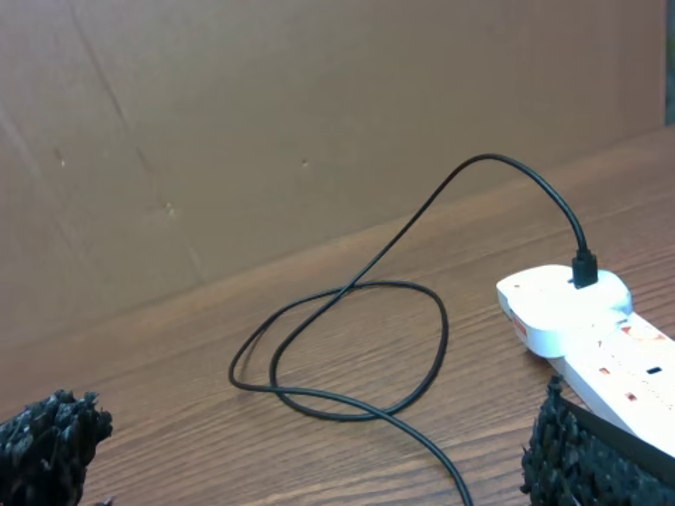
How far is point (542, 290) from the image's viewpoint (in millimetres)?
317

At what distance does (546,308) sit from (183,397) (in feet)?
1.07

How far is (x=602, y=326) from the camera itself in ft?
0.96

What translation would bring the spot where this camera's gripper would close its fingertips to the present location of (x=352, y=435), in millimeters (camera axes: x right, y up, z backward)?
(15, -97, -236)

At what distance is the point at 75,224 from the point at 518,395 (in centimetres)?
57.2

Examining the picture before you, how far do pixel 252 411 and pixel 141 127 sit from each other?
0.38 metres

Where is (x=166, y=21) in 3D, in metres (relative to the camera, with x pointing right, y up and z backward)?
(-0.199, 0.270, -0.519)

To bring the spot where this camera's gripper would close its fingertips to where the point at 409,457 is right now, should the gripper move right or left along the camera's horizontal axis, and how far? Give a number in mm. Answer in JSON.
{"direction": "right", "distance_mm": 52}

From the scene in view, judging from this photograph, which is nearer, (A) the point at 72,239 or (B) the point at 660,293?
(B) the point at 660,293

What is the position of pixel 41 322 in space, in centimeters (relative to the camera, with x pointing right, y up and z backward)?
(-43.6, -10.3, -64.9)

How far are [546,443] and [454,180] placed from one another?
0.56 meters

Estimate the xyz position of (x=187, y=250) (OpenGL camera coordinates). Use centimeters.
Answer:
(-21.0, 0.3, -62.9)

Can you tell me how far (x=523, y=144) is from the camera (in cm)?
62.1

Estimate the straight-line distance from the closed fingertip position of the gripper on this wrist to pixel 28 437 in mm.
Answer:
51

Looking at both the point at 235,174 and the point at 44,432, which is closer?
the point at 44,432

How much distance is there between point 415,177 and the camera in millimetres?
623

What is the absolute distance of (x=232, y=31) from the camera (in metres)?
0.53

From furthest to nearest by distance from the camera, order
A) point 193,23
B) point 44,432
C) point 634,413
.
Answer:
1. point 193,23
2. point 634,413
3. point 44,432

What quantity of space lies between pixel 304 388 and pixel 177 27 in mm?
436

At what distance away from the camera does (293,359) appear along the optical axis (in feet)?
1.41

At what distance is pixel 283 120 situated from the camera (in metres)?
0.57

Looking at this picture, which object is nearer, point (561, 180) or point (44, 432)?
point (44, 432)

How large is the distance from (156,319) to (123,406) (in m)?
0.16

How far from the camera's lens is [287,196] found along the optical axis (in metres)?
0.61

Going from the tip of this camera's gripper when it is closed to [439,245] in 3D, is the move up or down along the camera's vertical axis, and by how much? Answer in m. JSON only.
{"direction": "up", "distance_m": 0.043}

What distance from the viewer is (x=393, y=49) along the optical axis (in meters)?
0.56

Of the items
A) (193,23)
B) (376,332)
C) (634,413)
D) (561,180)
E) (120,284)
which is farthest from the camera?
(120,284)
